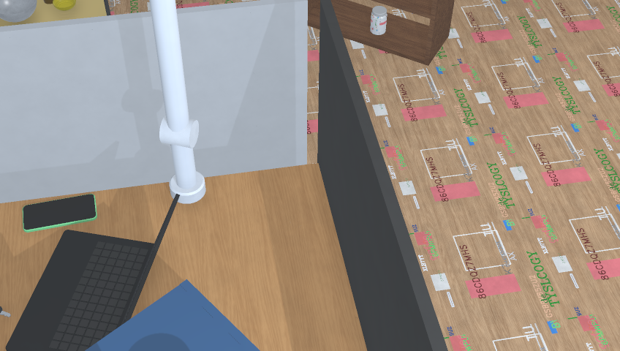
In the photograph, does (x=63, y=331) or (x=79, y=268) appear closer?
(x=63, y=331)

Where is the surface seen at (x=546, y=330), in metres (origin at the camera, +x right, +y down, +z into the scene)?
(0.682, 0.448, 2.446)

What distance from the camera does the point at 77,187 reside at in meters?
2.25

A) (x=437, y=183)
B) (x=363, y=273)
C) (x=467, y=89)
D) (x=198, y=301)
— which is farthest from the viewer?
(x=467, y=89)

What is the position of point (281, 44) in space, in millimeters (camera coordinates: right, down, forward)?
(-67, -312, 2032)

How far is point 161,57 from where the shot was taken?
1.61 meters

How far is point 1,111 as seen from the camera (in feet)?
6.64

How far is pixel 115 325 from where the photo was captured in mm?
1654

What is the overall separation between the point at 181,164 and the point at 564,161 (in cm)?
158.5

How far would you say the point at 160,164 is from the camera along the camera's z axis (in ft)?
7.38

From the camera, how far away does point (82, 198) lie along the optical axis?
6.183ft

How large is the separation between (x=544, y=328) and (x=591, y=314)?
0.15 m

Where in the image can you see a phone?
[59,213]

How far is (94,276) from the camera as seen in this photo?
1735mm

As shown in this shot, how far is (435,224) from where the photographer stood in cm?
271.3

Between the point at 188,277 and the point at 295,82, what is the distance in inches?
24.37

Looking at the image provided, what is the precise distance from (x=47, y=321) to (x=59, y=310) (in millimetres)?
32

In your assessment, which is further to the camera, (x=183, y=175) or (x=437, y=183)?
(x=437, y=183)
